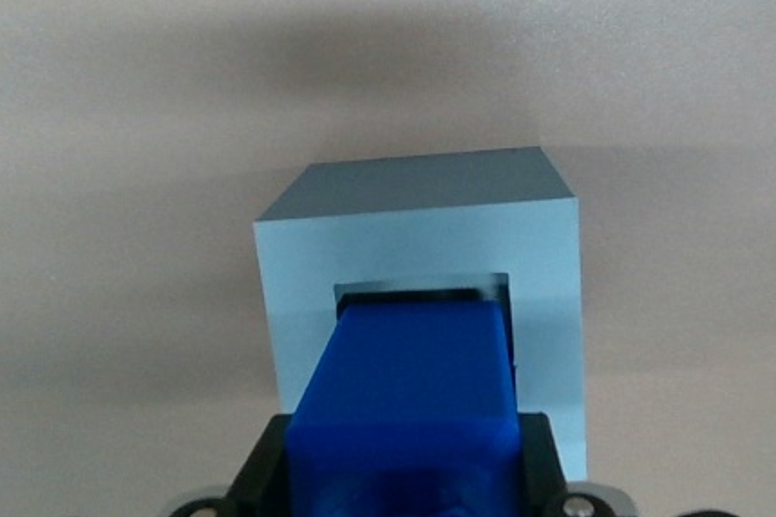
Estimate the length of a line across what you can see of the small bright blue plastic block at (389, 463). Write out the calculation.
Real size: about 4.3 cm
Opposite edges: (291, 467), (518, 460)
Size in pixels = sqrt((518 - 291)^2 + (467 - 460)^2) = 227 px
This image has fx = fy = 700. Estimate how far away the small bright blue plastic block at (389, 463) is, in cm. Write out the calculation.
Depth = focal length * real size / size in pixels = 700 * 4.3 / 227 = 13.3 cm
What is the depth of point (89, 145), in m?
0.268
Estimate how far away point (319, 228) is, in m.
0.194
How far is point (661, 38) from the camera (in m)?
0.263
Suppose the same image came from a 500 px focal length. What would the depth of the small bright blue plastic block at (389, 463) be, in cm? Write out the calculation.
Depth = focal length * real size / size in pixels = 500 * 4.3 / 227 = 9.5 cm
